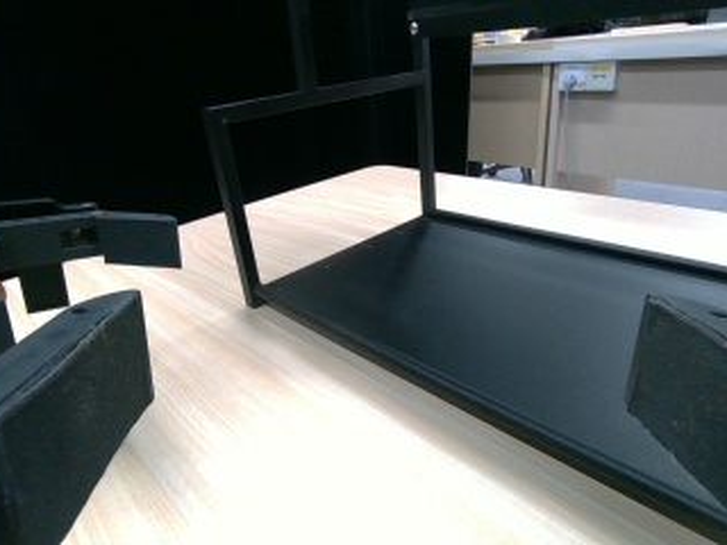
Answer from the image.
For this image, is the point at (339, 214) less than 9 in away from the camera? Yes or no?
No
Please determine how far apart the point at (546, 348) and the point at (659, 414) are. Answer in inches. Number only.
7.4
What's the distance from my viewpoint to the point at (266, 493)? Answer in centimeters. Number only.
20.1
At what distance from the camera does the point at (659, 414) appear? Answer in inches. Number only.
3.5
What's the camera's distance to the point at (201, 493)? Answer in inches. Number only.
8.0
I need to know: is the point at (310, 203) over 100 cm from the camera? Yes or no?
No
